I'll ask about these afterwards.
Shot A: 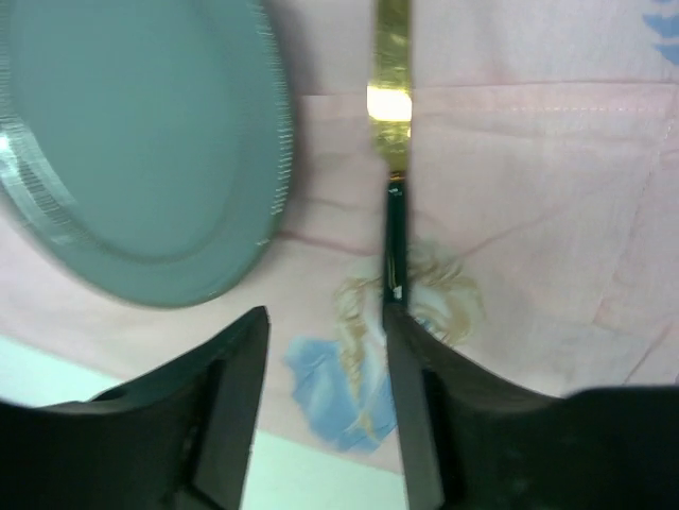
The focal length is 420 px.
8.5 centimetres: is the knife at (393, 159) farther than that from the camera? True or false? true
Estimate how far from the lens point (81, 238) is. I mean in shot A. 26.3 centimetres
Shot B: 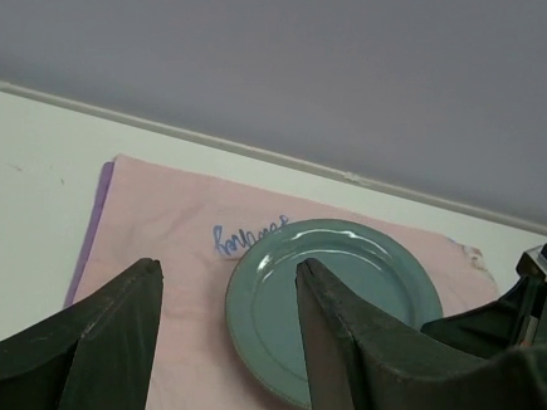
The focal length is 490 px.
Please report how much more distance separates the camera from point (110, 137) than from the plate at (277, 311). 10.9 centimetres
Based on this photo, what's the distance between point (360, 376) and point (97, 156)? 60.7 centimetres
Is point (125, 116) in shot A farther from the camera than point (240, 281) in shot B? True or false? false
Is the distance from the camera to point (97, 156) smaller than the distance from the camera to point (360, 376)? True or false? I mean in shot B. false
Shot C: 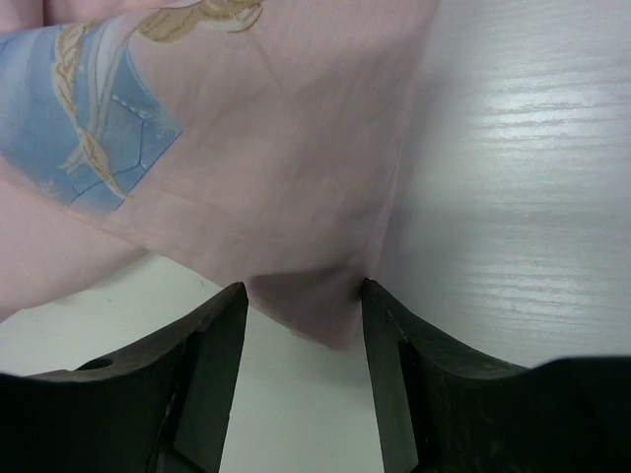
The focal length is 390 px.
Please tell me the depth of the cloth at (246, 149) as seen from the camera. 14.4 centimetres
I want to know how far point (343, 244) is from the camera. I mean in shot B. 62.1 centimetres
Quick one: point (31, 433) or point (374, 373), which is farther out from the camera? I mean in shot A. point (374, 373)
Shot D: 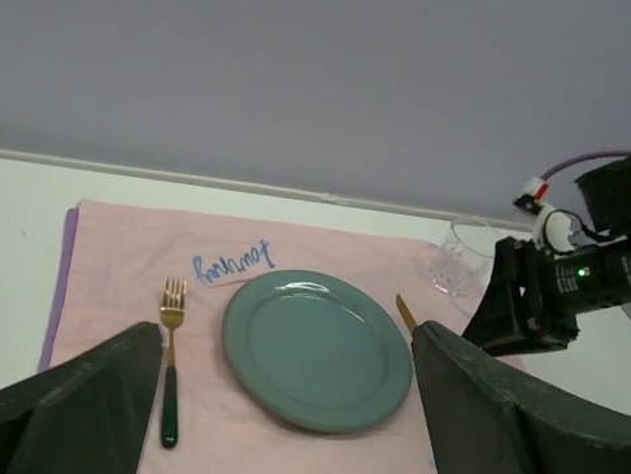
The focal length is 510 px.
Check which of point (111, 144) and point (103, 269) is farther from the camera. point (111, 144)
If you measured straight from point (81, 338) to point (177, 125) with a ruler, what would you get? 33.8 centimetres
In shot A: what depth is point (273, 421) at 29.4 centimetres
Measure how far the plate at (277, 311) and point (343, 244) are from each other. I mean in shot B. 13.1 centimetres
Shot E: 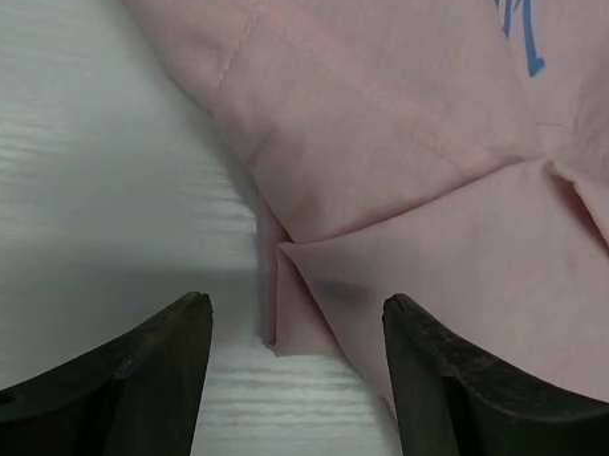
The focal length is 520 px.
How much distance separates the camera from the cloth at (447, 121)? 17.9 centimetres
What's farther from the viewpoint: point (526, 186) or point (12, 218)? point (526, 186)
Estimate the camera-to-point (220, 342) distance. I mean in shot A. 10.6 centimetres
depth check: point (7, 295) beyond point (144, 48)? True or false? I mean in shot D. false
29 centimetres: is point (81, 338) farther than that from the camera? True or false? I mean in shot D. true
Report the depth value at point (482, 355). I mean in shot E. 9.5 centimetres
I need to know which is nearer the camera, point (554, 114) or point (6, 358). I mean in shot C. point (554, 114)
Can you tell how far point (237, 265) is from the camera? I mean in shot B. 56.2 centimetres
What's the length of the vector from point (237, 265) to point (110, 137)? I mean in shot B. 25.9 centimetres
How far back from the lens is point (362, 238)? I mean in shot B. 62.1 centimetres
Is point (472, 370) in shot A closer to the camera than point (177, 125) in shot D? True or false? true
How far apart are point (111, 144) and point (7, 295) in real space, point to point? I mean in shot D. 28.1 centimetres
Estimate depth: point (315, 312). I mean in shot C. 15.7 centimetres
